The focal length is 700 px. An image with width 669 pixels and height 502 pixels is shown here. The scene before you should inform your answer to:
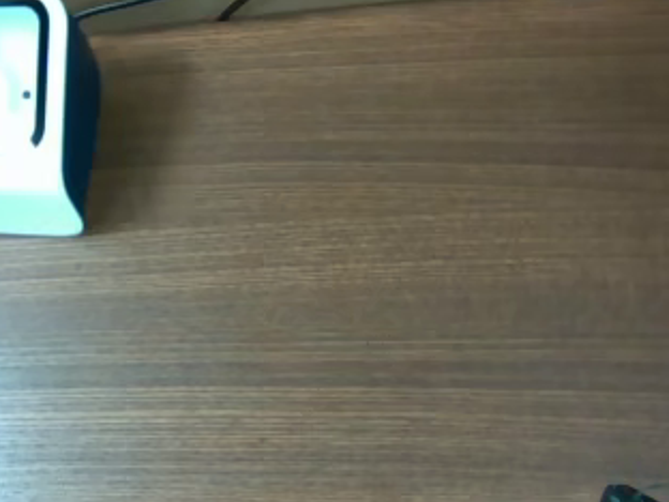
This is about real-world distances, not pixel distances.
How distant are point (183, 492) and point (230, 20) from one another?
29.2 cm

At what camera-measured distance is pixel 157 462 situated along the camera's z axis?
0.36 metres

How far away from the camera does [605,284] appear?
385mm

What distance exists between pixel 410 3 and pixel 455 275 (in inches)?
7.12

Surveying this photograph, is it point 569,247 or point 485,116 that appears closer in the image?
point 569,247

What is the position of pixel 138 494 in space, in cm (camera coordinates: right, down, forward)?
(-10.3, 12.8, 35.4)

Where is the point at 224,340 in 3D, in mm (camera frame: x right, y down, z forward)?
(-62, 49, 380)

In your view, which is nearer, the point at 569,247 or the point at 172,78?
the point at 569,247

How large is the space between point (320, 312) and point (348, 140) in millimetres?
106

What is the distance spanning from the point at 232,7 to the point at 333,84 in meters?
0.08

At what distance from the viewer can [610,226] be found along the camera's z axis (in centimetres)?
39.5

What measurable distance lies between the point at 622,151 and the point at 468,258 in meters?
0.11

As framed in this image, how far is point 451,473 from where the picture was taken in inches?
13.96

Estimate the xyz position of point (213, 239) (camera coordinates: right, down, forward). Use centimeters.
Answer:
(-7.1, -0.7, 40.0)

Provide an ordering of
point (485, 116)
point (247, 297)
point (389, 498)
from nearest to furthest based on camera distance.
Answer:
point (389, 498) < point (247, 297) < point (485, 116)

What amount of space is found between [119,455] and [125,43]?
0.858 feet

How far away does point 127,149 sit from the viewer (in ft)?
1.38

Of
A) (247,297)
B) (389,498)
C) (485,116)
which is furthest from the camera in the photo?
(485,116)

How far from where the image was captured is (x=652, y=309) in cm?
37.9

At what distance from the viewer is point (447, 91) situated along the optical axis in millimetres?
426

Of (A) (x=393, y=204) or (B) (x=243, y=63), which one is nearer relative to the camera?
(A) (x=393, y=204)

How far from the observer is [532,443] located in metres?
0.36

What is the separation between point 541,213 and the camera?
39.9 cm
